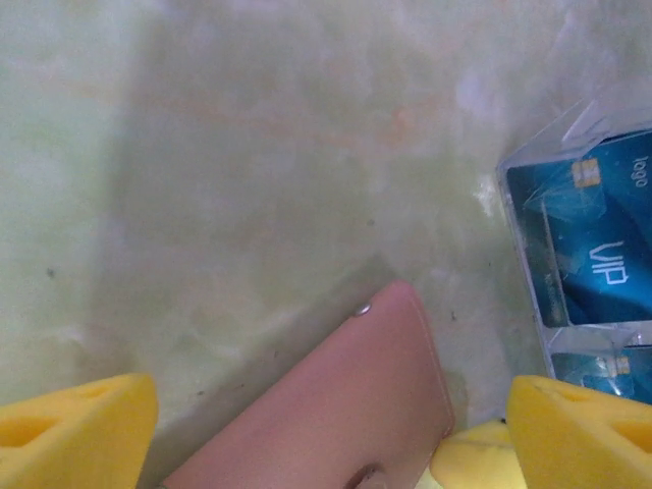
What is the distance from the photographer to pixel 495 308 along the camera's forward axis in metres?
0.179

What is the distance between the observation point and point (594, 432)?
0.065m

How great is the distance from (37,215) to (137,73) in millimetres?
39

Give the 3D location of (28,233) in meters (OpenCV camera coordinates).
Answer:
(-0.063, -0.002, 0.084)

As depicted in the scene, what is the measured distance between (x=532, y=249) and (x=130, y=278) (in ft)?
0.538

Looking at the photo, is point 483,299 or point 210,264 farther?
point 483,299

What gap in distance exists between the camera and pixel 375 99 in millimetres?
132

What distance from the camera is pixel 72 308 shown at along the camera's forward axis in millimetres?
90

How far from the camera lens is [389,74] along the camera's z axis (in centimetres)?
13.4

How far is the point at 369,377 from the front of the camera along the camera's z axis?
12.2 cm

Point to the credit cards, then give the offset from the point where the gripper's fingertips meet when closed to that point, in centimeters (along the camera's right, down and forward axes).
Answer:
[602,255], offset (11.8, -2.5, 7.5)

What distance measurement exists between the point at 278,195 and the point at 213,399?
6.0cm

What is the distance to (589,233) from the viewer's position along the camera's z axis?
0.168m

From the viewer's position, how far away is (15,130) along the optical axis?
0.081m

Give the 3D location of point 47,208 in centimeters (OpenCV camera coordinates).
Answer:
(-6.0, -0.8, 8.5)

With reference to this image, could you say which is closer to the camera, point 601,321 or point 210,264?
point 210,264

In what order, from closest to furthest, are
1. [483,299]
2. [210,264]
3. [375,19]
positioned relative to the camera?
[210,264] → [375,19] → [483,299]

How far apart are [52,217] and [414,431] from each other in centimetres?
12.8
